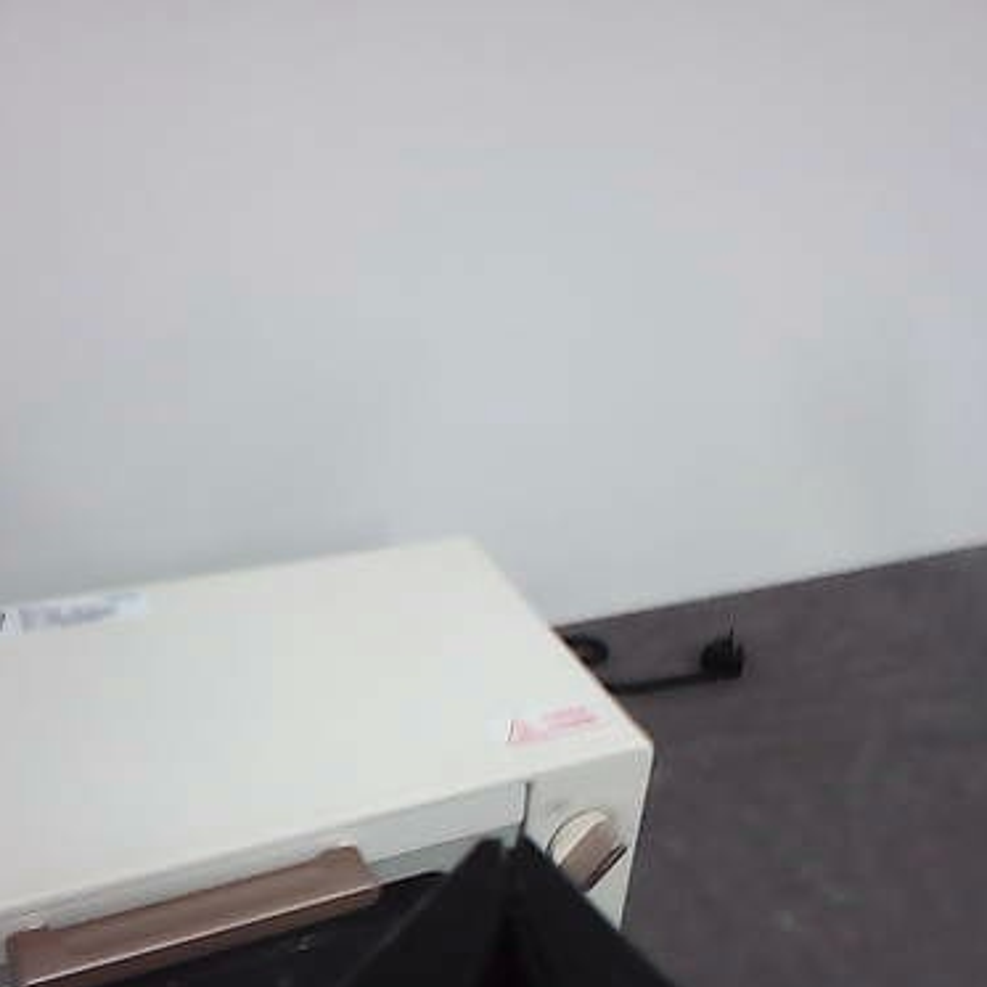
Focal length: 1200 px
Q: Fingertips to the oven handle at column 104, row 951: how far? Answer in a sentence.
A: From the end effector fingertips to the oven handle at column 104, row 951 it is 351 millimetres.
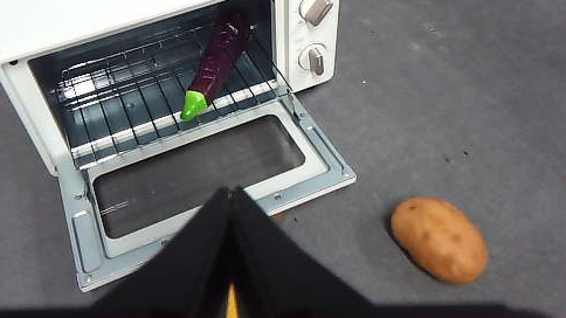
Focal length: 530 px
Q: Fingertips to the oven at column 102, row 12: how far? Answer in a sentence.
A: From the end effector fingertips to the oven at column 102, row 12 it is 426 millimetres.
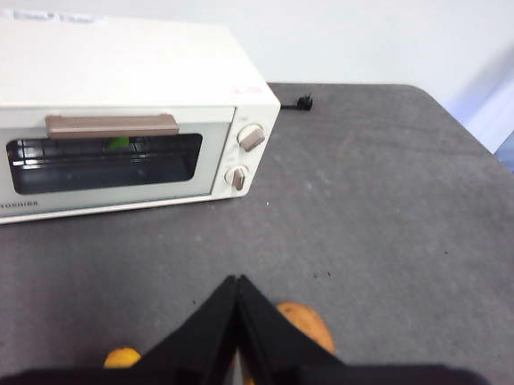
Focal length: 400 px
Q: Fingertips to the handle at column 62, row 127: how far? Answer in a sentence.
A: From the end effector fingertips to the handle at column 62, row 127 it is 347 millimetres.
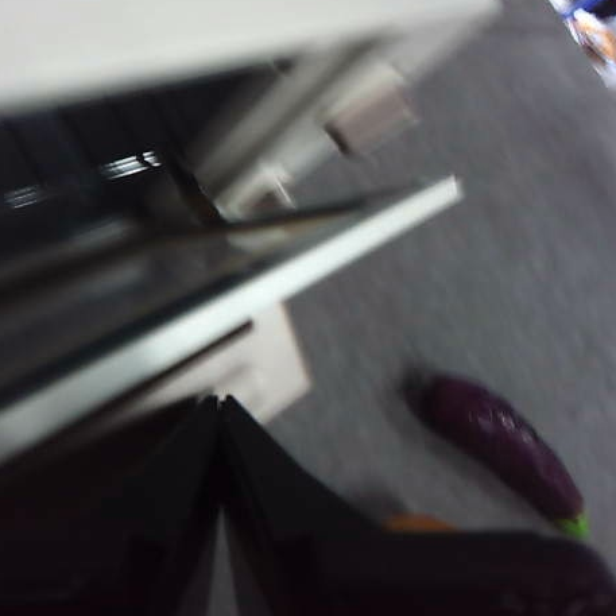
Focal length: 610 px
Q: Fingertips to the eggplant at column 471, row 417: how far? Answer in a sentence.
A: From the end effector fingertips to the eggplant at column 471, row 417 it is 316 millimetres.
